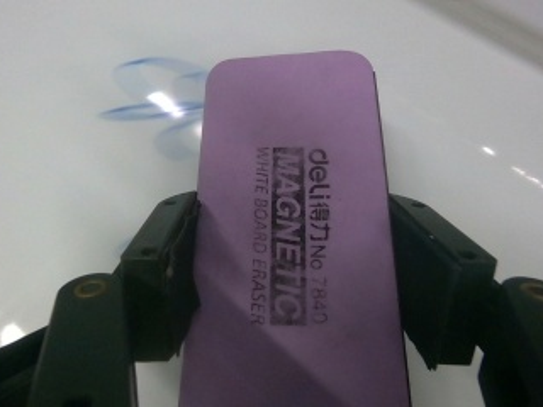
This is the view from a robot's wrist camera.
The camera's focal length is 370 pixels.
Operator: Depth comparison between the purple eraser at (301, 229) and the surface at (80, 168): which is farther?
Robot: the surface at (80, 168)
Operator: Depth comparison between the surface at (347, 272) and the surface at (469, 51): which is farther?
Robot: the surface at (469, 51)
Operator: Depth comparison between the surface at (145, 160) and the surface at (336, 105): which is farther?
Robot: the surface at (145, 160)
Operator: Depth comparison between the surface at (223, 182) and the surface at (129, 41): which is farther?
Robot: the surface at (129, 41)
Operator: Roughly how far is the surface at (469, 51) from the purple eraser at (301, 229) in the actual scene in centimetres?
Robot: 13.2 centimetres
Operator: I need the actual distance from the surface at (145, 160) to the surface at (336, 105), not the on-screen one. In centimetres, please.
Robot: 7.5 centimetres
